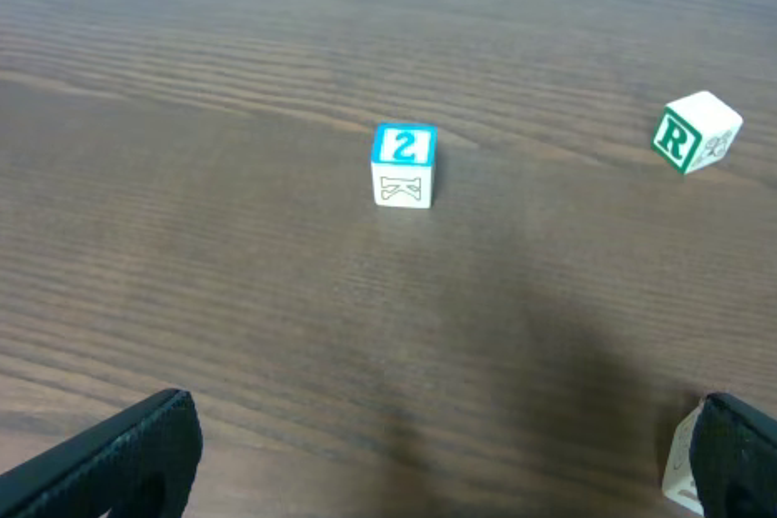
Operator: how wide is the block located at (x=697, y=129), more than 18mm? Return JSON.
Robot: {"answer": true}
